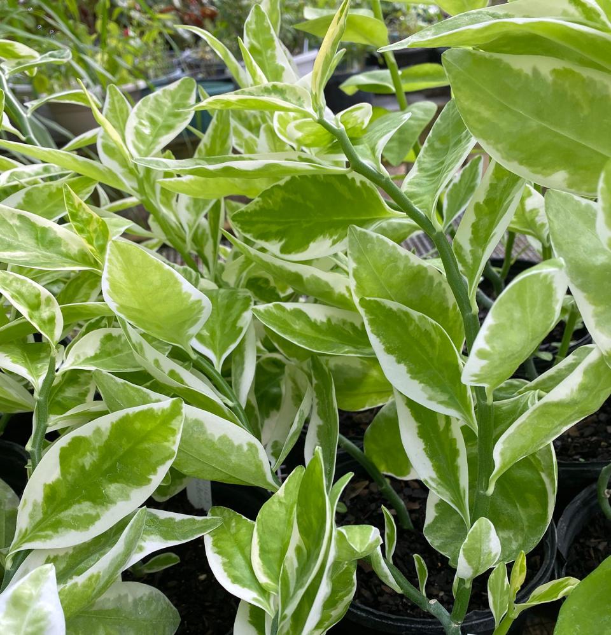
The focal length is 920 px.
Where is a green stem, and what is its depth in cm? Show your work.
Location: (458, 296)
Edge pixels: (321, 118), (487, 512)
Span in the image = √((487 - 321)² + (512 - 118)²) = 428 px
True span ≈ 19.6 cm
Distance from the camera = focal length · true span / span in the image = 920 · 19.6 / 428 = 42.1 cm
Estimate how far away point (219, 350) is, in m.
0.487
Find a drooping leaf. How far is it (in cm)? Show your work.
Location: (95, 476)
Edge pixels: (11, 546), (181, 407)
Span in the image = √((181 - 11)² + (546 - 407)²) = 220 px
True span ≈ 9.8 cm
Distance from the camera = focal length · true span / span in the image = 920 · 9.8 / 220 = 41.0 cm
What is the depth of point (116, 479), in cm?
40.7
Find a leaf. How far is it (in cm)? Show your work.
Location: (199, 439)
Edge pixels: (93, 375), (277, 486)
Span in the image = √((277 - 93)² + (486 - 375)²) = 215 px
True span ≈ 10.0 cm
Distance from the camera = focal length · true span / span in the image = 920 · 10.0 / 215 = 42.8 cm
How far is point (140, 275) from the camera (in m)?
0.422
